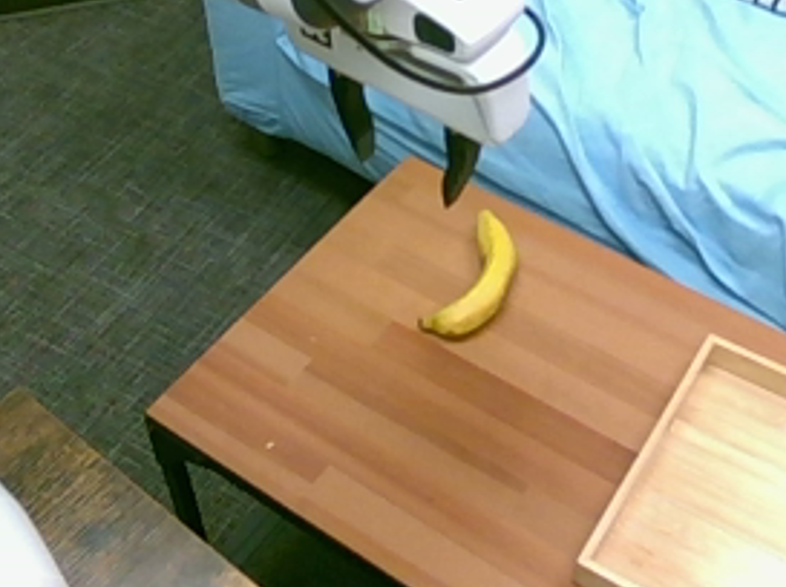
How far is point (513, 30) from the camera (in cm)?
76.6
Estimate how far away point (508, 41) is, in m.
0.762
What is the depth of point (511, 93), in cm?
77.7
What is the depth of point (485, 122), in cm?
79.2
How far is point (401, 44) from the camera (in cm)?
80.6
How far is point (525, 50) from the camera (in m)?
0.774
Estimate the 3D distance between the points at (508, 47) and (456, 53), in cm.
3.6
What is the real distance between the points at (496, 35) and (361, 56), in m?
0.123
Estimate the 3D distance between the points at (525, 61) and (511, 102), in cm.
2.9
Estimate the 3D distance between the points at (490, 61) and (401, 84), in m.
0.096
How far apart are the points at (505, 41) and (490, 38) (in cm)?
1.1
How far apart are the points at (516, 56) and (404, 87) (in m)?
0.097
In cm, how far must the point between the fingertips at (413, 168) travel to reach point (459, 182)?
5.2
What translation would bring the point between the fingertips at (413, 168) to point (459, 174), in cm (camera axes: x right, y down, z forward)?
3.4, 0.7, -4.8
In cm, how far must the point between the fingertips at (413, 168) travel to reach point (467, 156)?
6.7
